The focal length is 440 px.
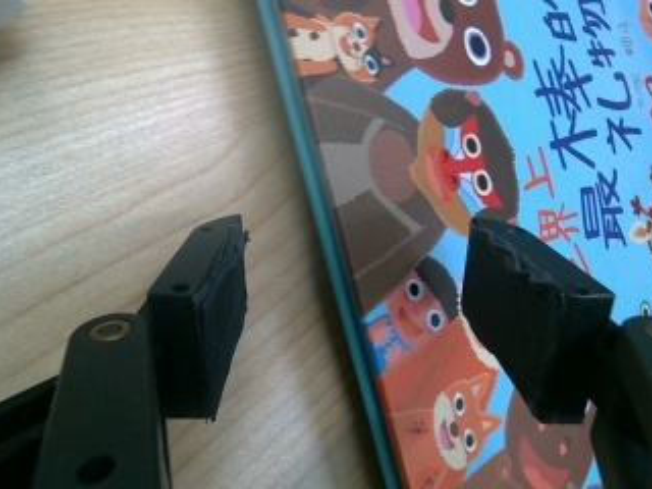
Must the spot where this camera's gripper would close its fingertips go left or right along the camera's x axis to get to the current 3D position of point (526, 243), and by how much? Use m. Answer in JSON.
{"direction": "right", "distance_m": 0.032}

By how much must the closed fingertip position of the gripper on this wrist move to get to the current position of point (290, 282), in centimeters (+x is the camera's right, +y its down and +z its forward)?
(-1.5, 0.8, 0.3)

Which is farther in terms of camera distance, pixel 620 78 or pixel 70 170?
pixel 620 78

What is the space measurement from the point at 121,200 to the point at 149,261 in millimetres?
15

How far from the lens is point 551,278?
7.2 cm

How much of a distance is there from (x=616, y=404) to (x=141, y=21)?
12.1 centimetres

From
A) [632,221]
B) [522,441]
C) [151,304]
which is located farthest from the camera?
[632,221]

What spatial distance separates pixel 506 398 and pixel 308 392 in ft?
0.17

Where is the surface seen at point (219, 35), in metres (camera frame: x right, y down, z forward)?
(-0.028, -0.054, 0.113)

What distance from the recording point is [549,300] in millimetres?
71

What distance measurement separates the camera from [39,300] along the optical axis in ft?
0.28

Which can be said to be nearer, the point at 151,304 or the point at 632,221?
the point at 151,304

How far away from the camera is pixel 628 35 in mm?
187

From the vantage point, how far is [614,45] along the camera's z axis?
18.0 centimetres

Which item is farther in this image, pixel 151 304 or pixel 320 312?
pixel 320 312

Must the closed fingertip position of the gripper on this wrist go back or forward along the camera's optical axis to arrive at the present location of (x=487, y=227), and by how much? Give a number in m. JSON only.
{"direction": "back", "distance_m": 0.018}

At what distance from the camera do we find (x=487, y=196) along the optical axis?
121 mm

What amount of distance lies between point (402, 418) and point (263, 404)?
33 millimetres

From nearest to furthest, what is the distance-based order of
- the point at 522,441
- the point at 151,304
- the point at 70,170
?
the point at 151,304 → the point at 70,170 → the point at 522,441

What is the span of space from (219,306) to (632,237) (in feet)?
0.54

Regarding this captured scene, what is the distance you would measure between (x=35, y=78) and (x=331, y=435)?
108 millimetres

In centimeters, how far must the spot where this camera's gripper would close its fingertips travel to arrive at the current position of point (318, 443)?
5.0

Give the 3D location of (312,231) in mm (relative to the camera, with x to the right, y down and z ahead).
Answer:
(-4, -4, 120)

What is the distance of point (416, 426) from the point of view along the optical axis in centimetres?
9.9

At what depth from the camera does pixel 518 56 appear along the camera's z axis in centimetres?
14.0

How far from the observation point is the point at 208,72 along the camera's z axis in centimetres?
11.0

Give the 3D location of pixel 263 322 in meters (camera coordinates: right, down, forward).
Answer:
(-0.016, 0.020, 0.110)
